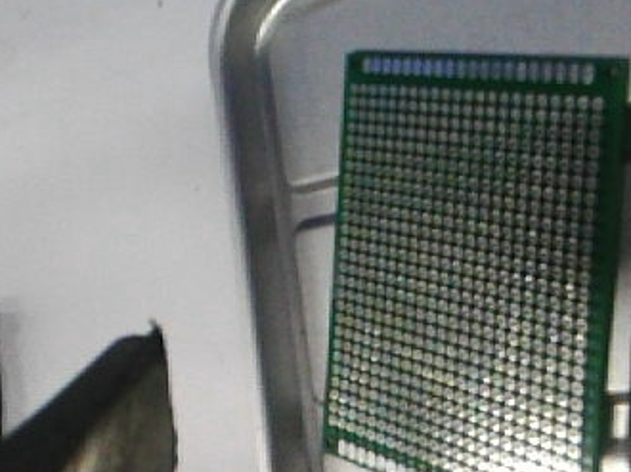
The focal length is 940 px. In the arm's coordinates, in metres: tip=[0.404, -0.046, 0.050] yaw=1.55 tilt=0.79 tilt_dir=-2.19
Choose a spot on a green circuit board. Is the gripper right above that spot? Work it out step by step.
Green circuit board: at (482, 161)
Spot straight below the gripper: (579, 347)
Offset right in the image ~ -0.017 m
Offset up in the image ~ 0.031 m
Image right, in the arm's axes = (cos(yaw), sin(yaw)) = (cos(1.55), sin(1.55)) = (0.021, 1.000)
Image up, in the arm's axes = (-sin(yaw), cos(yaw)) = (-1.000, 0.021)
Move = offset right * image right + offset up * image up = -0.017 * (0.021, 1.000) + 0.031 * (-1.000, 0.021) = (-0.031, -0.016) m
New position = tip + move = (0.404, -0.046) + (-0.031, -0.016) = (0.373, -0.062) m
Length of the move = sqrt((-0.031)**2 + (-0.016)**2) = 0.035 m
Lined up (within 0.02 m)? 0.035 >= 0.02, so no
